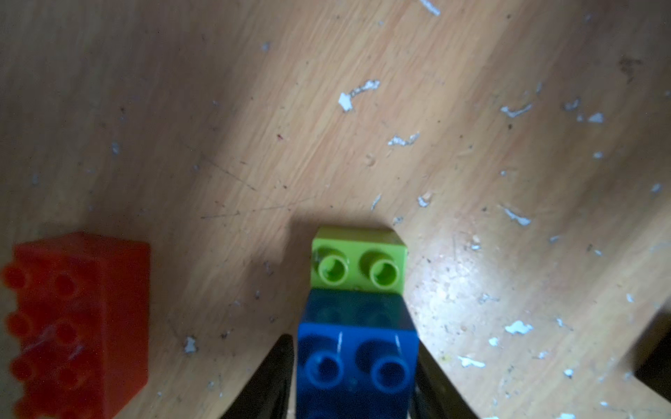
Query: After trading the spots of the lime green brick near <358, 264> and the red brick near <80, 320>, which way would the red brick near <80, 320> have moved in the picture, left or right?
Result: right
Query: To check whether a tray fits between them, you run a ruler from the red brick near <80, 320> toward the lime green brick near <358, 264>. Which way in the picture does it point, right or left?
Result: right
